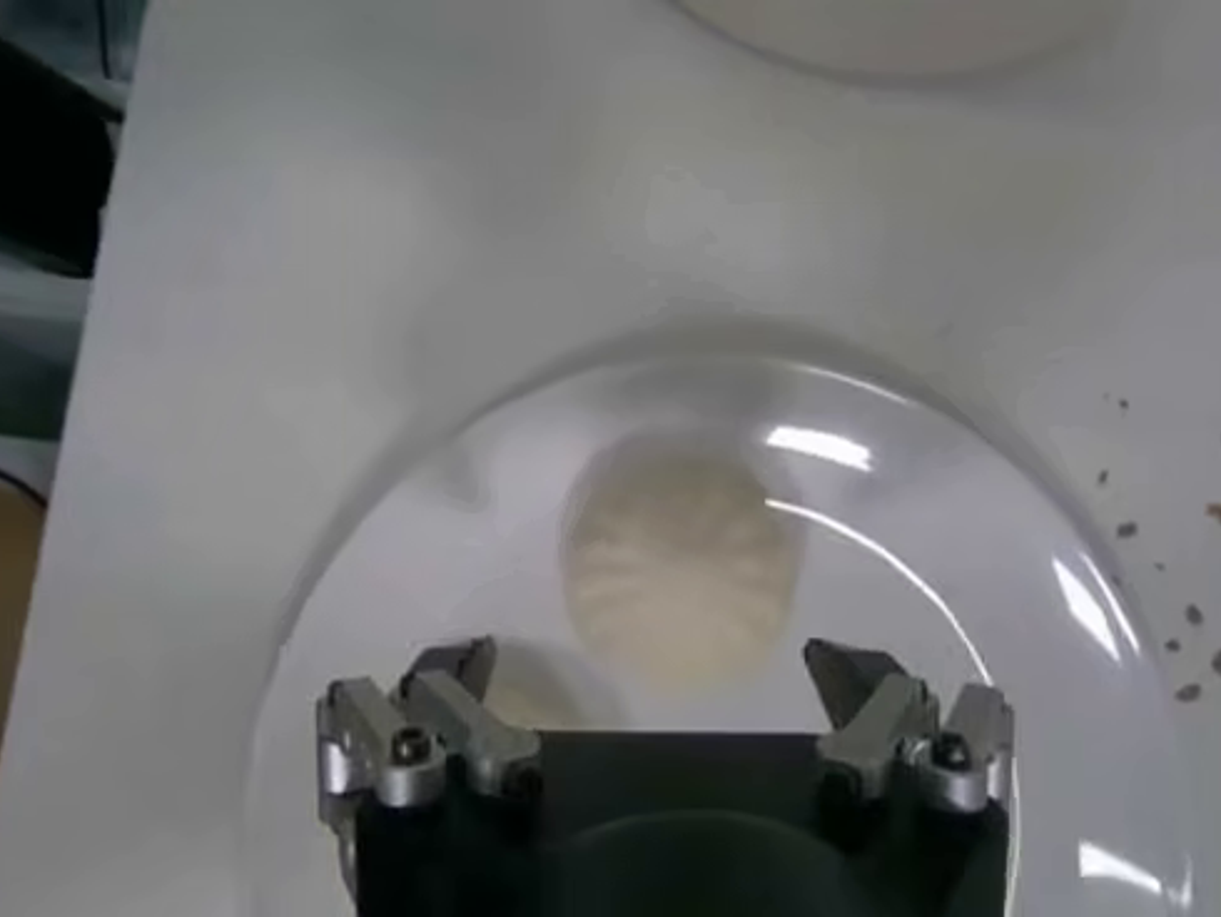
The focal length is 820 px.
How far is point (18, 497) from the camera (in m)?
1.017
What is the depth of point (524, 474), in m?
0.289
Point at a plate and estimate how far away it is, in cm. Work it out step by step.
Position in the image: (950, 576)
Edges: (290, 634), (1142, 634)
Size in the image = 1142 − 290 = 852 px
True size ≈ 30.0 cm
Distance = focal length × true size ÷ size in the image = 820 × 30.0 ÷ 852 = 28.9 cm
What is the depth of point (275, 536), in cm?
30.0
